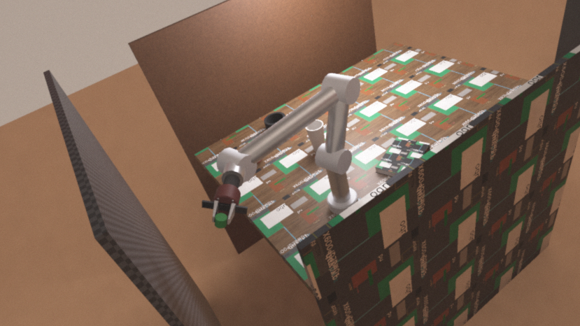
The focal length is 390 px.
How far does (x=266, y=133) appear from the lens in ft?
3.497

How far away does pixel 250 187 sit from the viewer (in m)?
1.473

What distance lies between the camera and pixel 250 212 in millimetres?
1373

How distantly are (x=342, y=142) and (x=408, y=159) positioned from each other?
343 mm

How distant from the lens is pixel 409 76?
5.918 ft

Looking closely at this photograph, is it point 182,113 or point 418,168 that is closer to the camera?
point 418,168

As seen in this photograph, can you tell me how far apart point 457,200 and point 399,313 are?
0.443m

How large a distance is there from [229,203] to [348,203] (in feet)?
1.518

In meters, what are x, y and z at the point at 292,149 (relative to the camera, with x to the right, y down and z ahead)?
(0.011, -0.056, 1.593)

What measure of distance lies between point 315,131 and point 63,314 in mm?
2005

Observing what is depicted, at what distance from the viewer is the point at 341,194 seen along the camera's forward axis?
1.230 metres

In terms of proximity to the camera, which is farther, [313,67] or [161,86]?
[313,67]

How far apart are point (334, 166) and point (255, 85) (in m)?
0.951

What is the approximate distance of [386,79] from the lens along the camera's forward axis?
183.3cm

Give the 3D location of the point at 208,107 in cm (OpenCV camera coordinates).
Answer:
(-38.7, -26.3, 185.5)

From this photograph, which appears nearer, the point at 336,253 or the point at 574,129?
the point at 336,253

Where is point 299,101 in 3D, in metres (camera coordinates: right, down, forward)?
(0.043, -0.292, 1.868)

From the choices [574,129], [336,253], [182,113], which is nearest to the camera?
[336,253]

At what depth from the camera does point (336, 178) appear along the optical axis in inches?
46.67

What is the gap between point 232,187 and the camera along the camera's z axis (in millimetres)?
945

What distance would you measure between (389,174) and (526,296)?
1047 mm

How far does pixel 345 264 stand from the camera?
1.016 meters

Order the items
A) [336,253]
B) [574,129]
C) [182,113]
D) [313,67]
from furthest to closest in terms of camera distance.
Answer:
1. [313,67]
2. [182,113]
3. [574,129]
4. [336,253]
